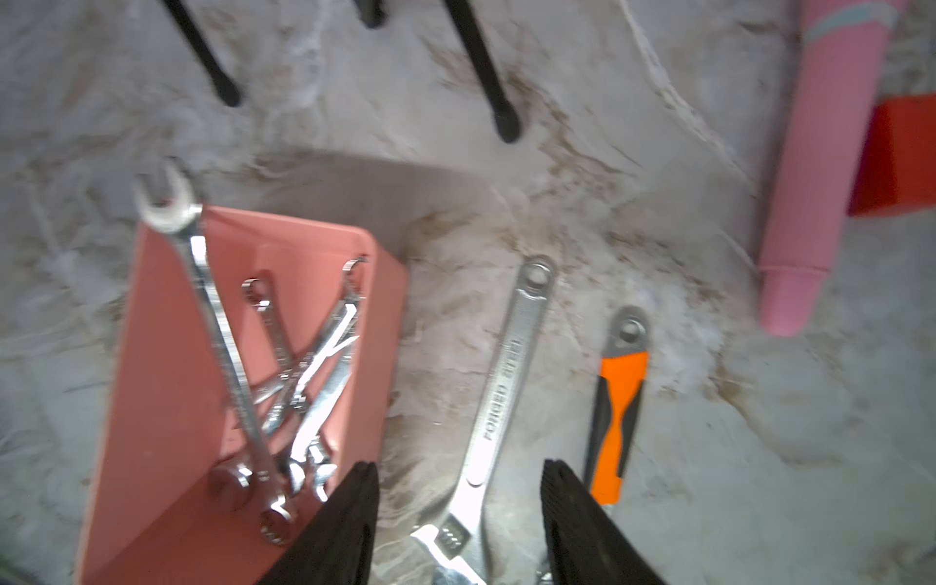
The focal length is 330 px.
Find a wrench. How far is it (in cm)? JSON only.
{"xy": [173, 220], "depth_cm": 19.1}
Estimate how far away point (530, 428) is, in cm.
23.8
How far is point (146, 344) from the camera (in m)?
0.211
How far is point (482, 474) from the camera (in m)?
0.234
